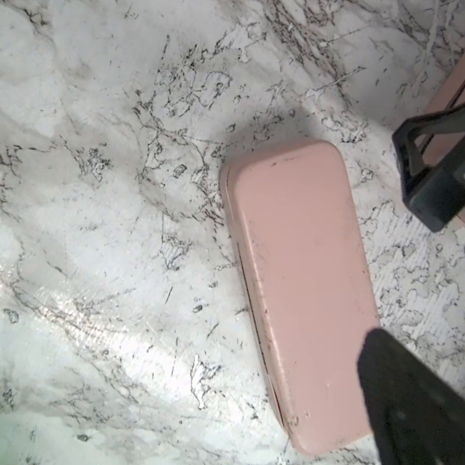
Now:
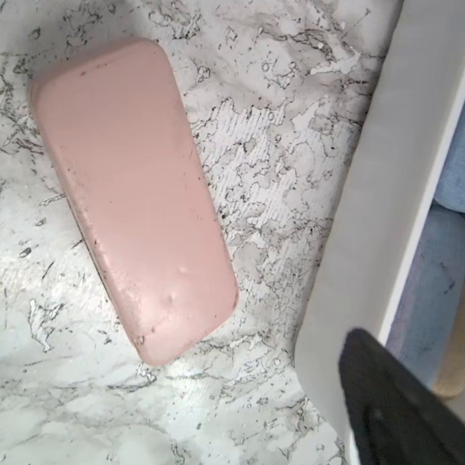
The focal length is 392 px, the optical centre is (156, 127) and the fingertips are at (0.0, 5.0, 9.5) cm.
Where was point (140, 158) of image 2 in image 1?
[313, 243]
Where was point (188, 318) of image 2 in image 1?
[340, 414]
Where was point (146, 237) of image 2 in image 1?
[310, 317]
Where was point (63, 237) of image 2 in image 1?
[229, 302]
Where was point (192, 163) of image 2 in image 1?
[358, 255]
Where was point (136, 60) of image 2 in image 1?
[318, 158]
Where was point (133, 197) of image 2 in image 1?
[302, 277]
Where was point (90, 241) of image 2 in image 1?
[260, 309]
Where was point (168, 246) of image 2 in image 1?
[330, 332]
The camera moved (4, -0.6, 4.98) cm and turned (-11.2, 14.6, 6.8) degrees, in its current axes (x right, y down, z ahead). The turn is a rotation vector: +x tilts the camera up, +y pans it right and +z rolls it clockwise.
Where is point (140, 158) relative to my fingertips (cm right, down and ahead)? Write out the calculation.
Same point in image 1: (313, 243)
Lens distortion: small
Corrected for the turn = (313, 243) rotated by (11.2, -14.6, -6.8) degrees = (209, 147)
Parallax in x = 209 − 140 = 69 px
Pixels from centre = 209 − 156 = 53 px
Depth = (focal length × move right − pixels from centre × move ahead) ÷ parallax = (392 × 4 − 53 × 4.98) ÷ 69 = (1568 − 263.94) ÷ 69 = 1304.06 ÷ 69 = 18.9 cm
Right of the camera = (x − centre x) × depth ÷ focal length = (140 − 156) × 18.9 ÷ 392 = -0.8 cm
Down from the camera = (y − centre y) × depth ÷ focal length = (158 − 127) × 18.9 ÷ 392 = 1.5 cm
Offset = (right, down, depth) − fingertips = (-0.8, 1.5, 18.9) − (0.0, 5.0, 9.5) = (-0.8, -3.5, 9.4) cm
Is that point where the fingertips would close? no
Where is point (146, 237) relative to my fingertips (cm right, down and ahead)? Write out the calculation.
Same point in image 1: (310, 317)
Lens distortion: small
Corrected for the turn = (310, 317) rotated by (11.2, -14.6, -6.8) degrees = (211, 209)
Parallax in x = 211 − 146 = 65 px
Pixels from centre = 211 − 156 = 55 px
Depth = (focal length × move right − pixels from centre × move ahead) ÷ parallax = (392 × 4 − 55 × 4.98) ÷ 65 = (1568 − 273.9) ÷ 65 = 1294.1 ÷ 65 = 19.9 cm
Right of the camera ≈ -0.5 cm
Down from the camera ≈ 5.2 cm
Offset = (right, down, depth) − fingertips = (-0.5, 5.2, 19.9) − (0.0, 5.0, 9.5) = (-0.5, 0.2, 10.4) cm
Is that point where the fingertips would close? no
